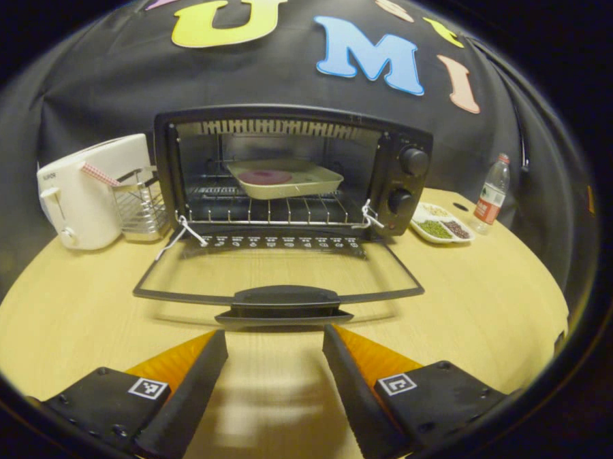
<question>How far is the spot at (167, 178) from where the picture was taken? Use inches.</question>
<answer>Close to 8.8 inches.</answer>
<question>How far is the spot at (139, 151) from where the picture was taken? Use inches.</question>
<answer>Close to 12.2 inches.</answer>
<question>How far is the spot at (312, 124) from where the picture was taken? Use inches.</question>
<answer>Close to 8.4 inches.</answer>
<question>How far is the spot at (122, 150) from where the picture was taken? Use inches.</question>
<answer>Close to 9.6 inches.</answer>
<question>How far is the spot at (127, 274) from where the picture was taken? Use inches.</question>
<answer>Close to 8.3 inches.</answer>
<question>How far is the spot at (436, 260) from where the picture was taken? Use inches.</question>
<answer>Close to 12.3 inches.</answer>
